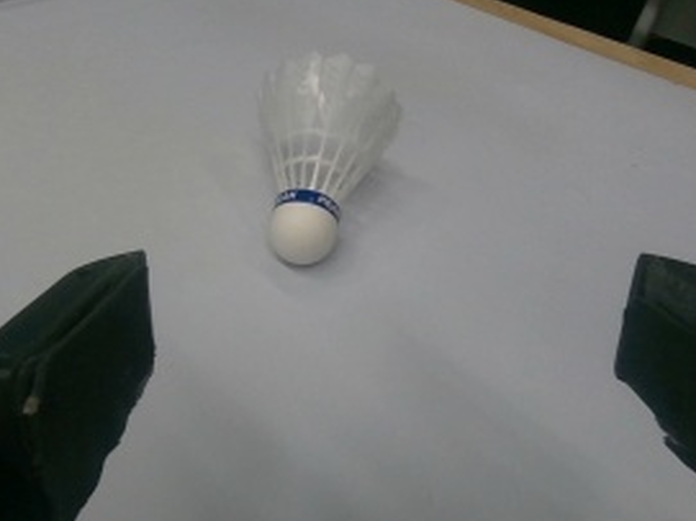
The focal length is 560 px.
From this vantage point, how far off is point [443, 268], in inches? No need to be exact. around 9 in
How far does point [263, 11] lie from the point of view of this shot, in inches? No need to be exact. around 15 in
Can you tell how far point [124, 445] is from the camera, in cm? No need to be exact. around 16 cm
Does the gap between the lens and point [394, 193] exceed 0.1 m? yes
